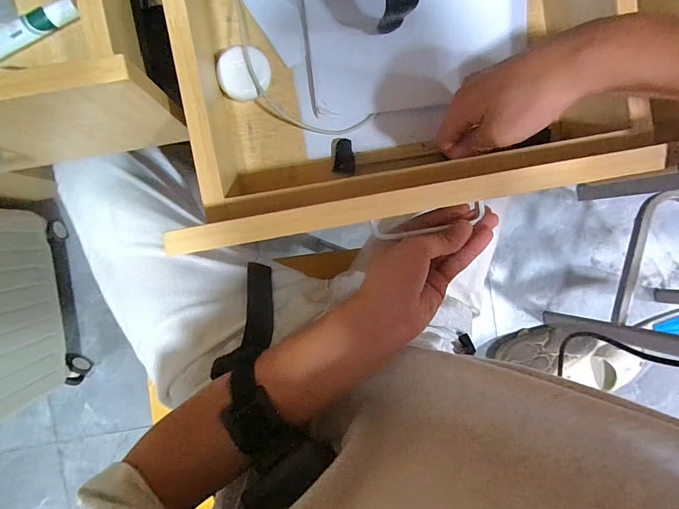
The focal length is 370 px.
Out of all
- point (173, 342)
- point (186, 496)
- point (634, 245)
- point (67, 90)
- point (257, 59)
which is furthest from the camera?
point (634, 245)

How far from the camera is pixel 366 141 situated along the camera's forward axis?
1.191 feet

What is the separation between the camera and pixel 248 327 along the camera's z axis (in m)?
0.37

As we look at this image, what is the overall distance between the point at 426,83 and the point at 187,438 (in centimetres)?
37.1

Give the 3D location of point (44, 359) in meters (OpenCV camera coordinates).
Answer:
(-0.645, 0.228, 0.788)

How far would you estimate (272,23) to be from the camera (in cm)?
34.4

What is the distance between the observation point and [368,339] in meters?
0.28

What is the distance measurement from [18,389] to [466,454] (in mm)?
889

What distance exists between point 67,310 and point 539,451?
3.412ft

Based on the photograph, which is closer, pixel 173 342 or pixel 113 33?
pixel 113 33

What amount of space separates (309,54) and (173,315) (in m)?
0.30

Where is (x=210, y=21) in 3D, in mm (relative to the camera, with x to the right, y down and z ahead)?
(-122, -221, 340)

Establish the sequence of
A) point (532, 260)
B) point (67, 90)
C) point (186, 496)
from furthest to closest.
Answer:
1. point (532, 260)
2. point (186, 496)
3. point (67, 90)

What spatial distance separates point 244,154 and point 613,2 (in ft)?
1.08

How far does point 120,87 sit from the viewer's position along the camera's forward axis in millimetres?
241

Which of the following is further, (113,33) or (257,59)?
(257,59)

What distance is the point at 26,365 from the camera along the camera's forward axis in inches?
29.22

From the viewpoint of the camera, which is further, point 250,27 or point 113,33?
point 250,27

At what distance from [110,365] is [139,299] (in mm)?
744

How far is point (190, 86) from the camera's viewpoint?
0.885 feet

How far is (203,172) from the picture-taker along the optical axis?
0.27 metres

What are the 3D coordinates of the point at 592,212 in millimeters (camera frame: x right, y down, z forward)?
(667, -112, 993)

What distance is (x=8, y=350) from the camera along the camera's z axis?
70.6cm
